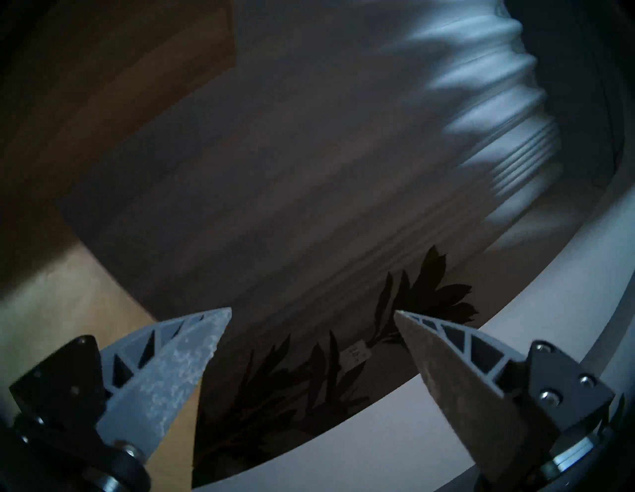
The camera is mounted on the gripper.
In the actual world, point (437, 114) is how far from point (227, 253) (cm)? 111.8 cm
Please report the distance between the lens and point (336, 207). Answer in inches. 40.4 in
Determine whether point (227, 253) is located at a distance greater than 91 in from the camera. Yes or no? no
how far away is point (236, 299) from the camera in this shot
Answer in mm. 1024 mm
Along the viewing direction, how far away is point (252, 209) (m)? 0.925 m
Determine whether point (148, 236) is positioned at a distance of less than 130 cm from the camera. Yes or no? yes
